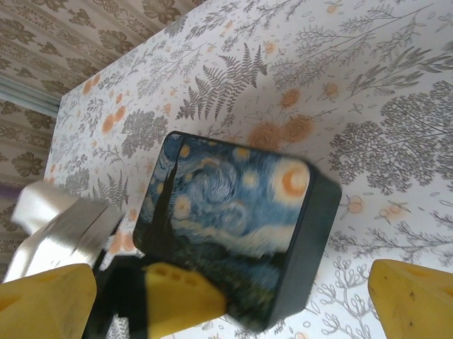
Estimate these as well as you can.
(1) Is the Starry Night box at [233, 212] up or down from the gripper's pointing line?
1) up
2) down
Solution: 2) down
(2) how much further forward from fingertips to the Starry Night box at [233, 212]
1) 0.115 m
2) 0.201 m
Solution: 1) 0.115 m
